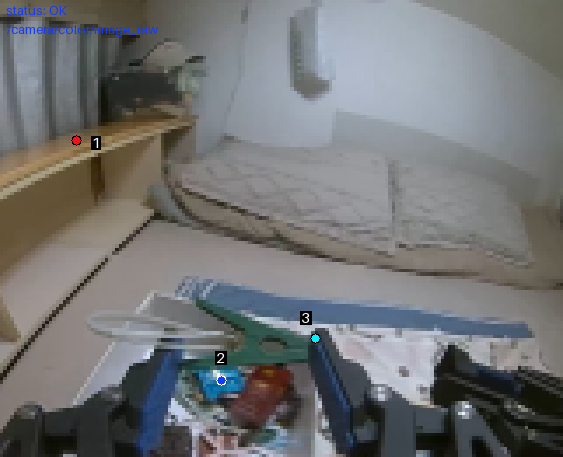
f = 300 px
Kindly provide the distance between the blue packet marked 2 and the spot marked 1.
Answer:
609 mm
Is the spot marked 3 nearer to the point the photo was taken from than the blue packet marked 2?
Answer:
yes
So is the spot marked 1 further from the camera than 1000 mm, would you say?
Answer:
no
